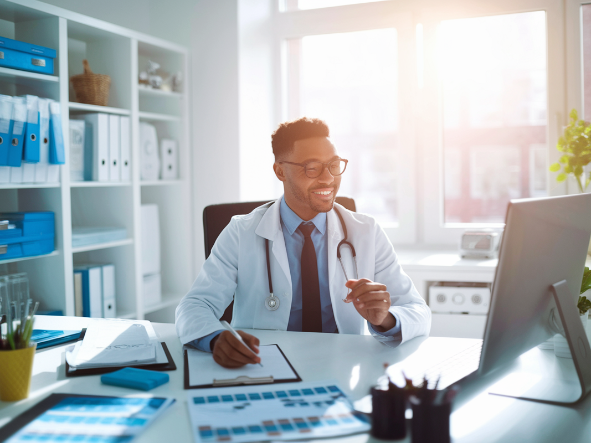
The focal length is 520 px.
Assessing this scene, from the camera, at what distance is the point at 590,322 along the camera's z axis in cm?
237

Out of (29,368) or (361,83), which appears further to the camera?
(361,83)

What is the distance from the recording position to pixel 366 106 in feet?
10.8

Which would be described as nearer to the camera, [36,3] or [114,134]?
[36,3]

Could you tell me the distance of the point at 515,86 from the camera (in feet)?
9.96

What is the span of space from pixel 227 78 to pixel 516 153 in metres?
1.72

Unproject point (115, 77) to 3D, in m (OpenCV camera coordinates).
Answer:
(-0.95, -0.76, 2.72)

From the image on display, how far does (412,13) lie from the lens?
3.12 metres

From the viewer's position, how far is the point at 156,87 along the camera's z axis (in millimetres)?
2901

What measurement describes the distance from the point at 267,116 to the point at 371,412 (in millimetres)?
2707

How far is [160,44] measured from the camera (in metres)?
2.86

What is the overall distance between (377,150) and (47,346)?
2430 mm

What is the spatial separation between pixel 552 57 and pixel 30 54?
263cm

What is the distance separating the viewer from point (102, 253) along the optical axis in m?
2.84

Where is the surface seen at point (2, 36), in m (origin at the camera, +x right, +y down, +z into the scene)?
(-1.22, -0.77, 2.14)

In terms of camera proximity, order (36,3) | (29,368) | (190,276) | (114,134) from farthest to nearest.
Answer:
(190,276) → (114,134) → (36,3) → (29,368)

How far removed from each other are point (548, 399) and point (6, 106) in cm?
207

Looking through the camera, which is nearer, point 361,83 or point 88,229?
point 88,229

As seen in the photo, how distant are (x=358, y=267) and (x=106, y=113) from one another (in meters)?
1.66

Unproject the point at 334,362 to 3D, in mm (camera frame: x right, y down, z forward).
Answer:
(87, 316, 1172)

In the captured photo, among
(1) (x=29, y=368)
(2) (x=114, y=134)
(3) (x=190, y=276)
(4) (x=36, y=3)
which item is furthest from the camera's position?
(3) (x=190, y=276)

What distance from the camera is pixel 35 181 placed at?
2.23m

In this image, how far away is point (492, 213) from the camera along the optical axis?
10.3 ft
